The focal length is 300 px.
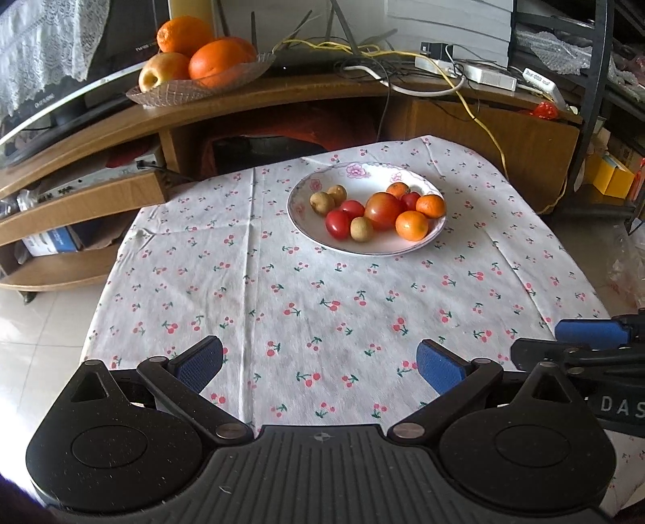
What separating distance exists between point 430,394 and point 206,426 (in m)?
0.20

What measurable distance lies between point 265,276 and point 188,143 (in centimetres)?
31.9

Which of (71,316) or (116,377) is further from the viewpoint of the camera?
(71,316)

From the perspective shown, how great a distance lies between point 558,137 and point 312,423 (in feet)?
2.30

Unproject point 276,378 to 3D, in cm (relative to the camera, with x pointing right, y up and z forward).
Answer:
(-3.7, -8.6, 23.1)

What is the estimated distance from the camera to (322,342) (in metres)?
0.25

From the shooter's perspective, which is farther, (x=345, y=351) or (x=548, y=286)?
(x=548, y=286)

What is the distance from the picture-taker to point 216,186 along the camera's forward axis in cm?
43.6

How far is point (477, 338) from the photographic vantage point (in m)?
0.24

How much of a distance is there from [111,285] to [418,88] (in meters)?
0.52

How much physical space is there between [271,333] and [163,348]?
0.348 feet

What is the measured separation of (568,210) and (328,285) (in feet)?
2.69

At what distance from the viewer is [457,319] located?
259 mm

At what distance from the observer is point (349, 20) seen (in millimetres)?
574

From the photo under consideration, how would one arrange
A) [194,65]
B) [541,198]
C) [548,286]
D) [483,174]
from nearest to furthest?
[548,286] → [194,65] → [483,174] → [541,198]

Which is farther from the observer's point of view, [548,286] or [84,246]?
[84,246]

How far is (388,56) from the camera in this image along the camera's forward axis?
454 millimetres

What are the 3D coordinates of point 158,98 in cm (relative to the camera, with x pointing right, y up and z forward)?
(-22.4, 23.7, 31.8)

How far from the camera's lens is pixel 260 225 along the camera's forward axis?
1.199ft

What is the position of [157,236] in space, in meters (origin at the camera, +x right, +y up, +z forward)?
(-0.220, 0.047, 0.359)

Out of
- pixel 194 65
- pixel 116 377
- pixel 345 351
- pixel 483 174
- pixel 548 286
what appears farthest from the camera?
pixel 483 174

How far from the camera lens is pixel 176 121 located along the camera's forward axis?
1.166 ft

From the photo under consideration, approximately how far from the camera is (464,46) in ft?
1.92
